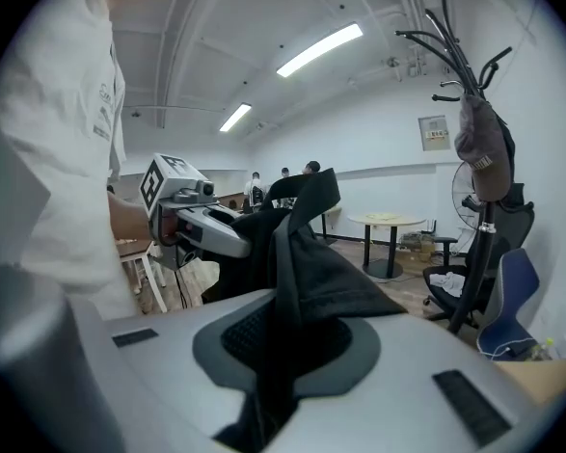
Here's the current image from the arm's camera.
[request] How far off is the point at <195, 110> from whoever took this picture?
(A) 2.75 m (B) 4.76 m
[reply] A
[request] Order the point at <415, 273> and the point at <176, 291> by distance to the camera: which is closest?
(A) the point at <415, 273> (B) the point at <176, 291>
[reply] A
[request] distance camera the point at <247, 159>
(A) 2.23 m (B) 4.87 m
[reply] B
